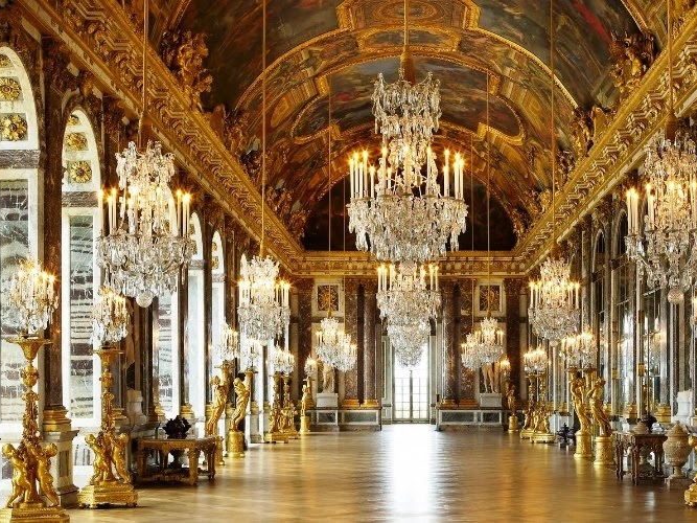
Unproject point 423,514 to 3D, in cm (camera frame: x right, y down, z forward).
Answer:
(86, 289, 1403)

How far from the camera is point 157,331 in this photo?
2172 centimetres

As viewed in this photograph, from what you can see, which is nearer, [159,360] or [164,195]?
[164,195]

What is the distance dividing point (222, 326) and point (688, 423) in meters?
9.88

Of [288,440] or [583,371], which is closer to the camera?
[583,371]

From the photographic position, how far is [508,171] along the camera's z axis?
40.1 m

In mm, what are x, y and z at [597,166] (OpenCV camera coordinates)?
(5430, -2065, 26635)

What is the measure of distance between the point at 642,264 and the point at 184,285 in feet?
42.8

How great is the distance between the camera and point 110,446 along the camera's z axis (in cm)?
1529

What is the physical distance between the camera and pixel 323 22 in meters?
27.7

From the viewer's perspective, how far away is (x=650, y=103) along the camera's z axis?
2084 centimetres

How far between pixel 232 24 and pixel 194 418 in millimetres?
7922

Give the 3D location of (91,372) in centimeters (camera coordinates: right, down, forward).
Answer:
(-370, 160, 1777)

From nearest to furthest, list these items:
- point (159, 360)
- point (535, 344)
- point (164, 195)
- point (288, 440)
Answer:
point (164, 195) < point (159, 360) < point (288, 440) < point (535, 344)

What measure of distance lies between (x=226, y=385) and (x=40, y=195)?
33.0ft

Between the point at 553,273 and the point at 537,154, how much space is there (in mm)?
12196

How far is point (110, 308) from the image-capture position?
14.9 meters

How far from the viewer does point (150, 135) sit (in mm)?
21013

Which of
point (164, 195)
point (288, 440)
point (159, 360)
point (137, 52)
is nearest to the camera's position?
point (164, 195)

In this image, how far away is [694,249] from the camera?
12.7 meters

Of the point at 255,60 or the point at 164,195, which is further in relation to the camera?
the point at 255,60

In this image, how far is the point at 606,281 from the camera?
2781 centimetres

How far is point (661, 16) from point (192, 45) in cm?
828
